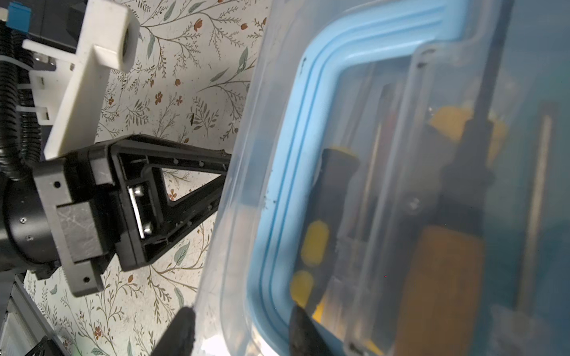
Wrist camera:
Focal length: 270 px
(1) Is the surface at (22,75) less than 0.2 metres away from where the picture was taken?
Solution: Yes.
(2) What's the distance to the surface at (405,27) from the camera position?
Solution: 0.095 metres.
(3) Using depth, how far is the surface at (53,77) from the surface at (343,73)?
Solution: 0.153 metres.
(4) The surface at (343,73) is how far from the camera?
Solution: 0.109 metres.
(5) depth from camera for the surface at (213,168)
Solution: 0.160 metres.
